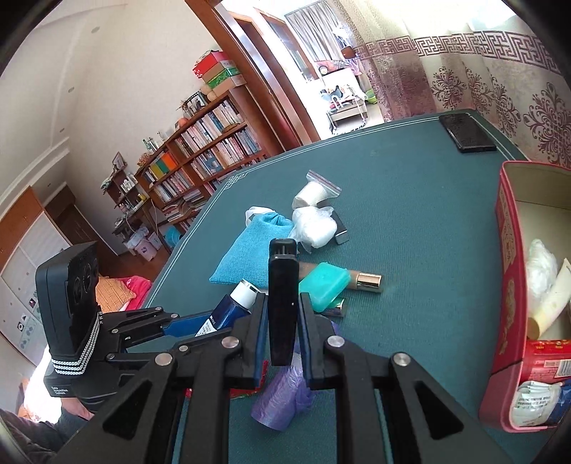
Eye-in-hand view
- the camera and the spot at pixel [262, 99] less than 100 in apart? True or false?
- true
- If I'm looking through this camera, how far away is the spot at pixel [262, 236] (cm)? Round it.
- 27 cm
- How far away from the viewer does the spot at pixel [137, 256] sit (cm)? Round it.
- 309 cm
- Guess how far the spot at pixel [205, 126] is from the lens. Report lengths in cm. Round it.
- 145 cm
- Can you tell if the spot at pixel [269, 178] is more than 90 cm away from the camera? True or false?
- false
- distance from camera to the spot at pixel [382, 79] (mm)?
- 438 mm
